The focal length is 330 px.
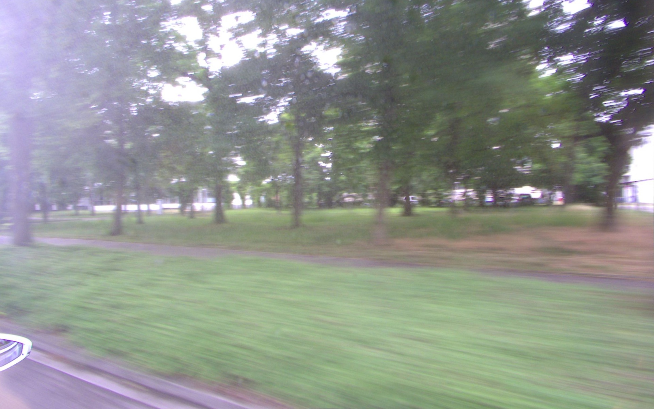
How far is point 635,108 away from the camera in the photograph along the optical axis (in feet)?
26.3

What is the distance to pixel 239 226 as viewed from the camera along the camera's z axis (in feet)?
55.1

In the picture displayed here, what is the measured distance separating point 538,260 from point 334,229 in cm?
856

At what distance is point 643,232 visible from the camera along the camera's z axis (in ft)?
28.2

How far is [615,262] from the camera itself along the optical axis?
21.3ft

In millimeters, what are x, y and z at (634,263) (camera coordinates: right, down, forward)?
(5861, 962, 6382)

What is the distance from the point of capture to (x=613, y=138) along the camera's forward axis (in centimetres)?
886

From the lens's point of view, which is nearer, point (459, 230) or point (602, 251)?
point (602, 251)

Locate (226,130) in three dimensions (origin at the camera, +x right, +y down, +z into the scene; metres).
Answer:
(-2.48, -1.89, 8.21)

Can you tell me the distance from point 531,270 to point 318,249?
5.02m

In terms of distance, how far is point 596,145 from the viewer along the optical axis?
2005 centimetres

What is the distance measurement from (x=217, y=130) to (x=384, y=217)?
16.0 ft

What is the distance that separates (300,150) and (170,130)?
542 cm

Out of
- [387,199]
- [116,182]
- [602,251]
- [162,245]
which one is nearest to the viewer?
[602,251]

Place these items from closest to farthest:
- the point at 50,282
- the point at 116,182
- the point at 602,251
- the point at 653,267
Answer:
the point at 50,282, the point at 653,267, the point at 602,251, the point at 116,182

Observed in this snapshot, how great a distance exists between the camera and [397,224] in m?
14.7

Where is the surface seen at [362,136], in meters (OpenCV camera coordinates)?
(1.17, -2.38, 11.20)

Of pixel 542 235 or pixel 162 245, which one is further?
pixel 162 245

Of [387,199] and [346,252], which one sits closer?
[346,252]

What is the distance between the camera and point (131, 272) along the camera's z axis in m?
4.80

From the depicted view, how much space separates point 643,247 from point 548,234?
85.6 inches

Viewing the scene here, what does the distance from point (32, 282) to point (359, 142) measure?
35.5 feet

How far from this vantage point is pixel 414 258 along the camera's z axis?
7737 mm
